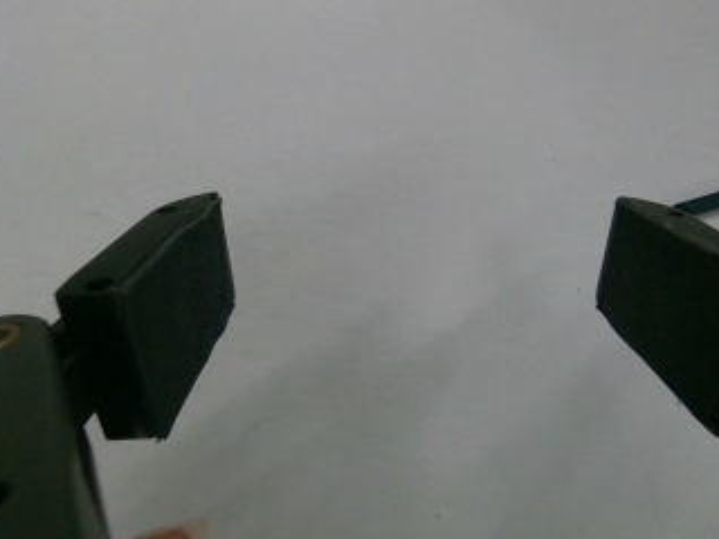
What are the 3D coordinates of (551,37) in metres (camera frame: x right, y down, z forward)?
(0.081, -0.098, 0.200)

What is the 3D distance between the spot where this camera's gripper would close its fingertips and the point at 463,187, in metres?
0.061

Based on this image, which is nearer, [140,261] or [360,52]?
[140,261]

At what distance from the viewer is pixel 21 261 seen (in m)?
0.149

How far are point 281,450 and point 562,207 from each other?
0.365 ft

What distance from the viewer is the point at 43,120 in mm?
180

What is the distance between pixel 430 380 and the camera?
126 millimetres

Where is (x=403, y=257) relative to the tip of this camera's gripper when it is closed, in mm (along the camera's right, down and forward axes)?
(2, 1, 38)

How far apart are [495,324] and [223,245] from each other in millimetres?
76

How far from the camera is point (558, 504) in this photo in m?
0.111

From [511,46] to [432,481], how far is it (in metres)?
0.171

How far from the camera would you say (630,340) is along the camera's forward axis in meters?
0.092

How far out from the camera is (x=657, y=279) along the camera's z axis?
84 mm

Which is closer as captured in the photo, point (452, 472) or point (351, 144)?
point (452, 472)

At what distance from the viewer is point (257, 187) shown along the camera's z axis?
0.161m

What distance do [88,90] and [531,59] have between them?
17.1cm

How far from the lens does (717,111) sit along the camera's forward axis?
17.6 centimetres

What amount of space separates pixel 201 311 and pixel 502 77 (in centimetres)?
15.3

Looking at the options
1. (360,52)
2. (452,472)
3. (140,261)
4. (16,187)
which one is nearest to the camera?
(140,261)

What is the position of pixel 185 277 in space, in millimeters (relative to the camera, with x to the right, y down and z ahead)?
(-29, 1, 84)

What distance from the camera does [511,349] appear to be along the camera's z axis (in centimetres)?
13.0

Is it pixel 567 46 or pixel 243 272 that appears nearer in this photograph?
pixel 243 272

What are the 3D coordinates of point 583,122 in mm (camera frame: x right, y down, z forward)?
(82, -54, 173)

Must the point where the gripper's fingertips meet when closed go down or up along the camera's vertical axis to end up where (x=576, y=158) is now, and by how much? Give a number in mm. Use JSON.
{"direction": "up", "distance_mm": 34}

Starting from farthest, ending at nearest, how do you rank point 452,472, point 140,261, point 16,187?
point 16,187
point 452,472
point 140,261

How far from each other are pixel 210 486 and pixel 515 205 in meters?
0.118

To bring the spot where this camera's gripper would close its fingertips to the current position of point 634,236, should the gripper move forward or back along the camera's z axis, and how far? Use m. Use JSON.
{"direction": "back", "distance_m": 0.018}
